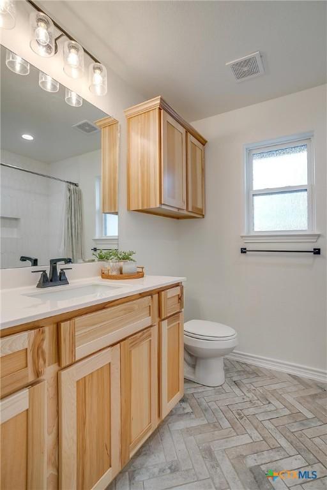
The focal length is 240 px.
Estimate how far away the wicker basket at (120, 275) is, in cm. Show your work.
Opposite edges: (100, 274), (144, 272)
True size ≈ 30.0 cm
Size in pixels = √((144 − 100)² + (274 − 272)²) = 44 px
Distance from the camera = focal length × true size / size in pixels = 240 × 30.0 / 44 = 163.6 cm
